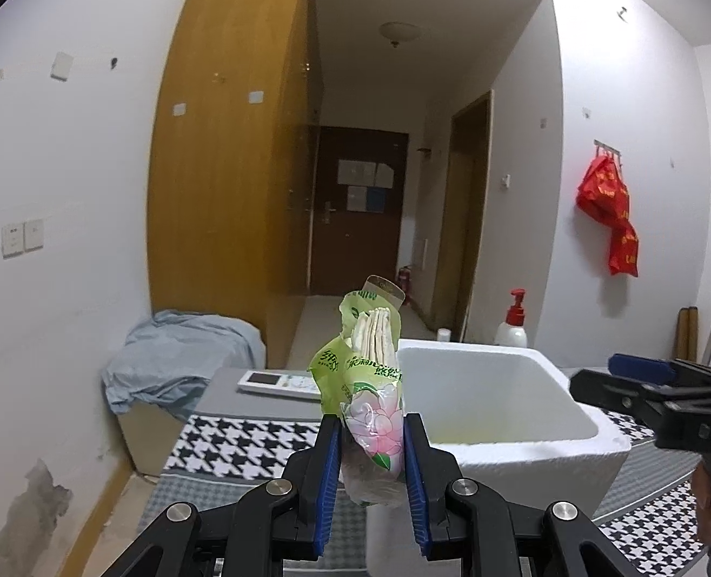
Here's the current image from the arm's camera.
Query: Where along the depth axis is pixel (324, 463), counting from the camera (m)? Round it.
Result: About 0.09 meters
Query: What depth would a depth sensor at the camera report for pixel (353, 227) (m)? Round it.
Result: About 3.94 meters
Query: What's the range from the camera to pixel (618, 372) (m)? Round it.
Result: About 0.20 meters
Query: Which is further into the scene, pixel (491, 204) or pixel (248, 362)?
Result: Pixel (491, 204)
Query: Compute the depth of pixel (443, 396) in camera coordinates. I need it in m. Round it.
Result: About 0.31 meters
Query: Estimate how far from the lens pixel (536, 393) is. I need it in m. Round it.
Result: About 0.27 meters
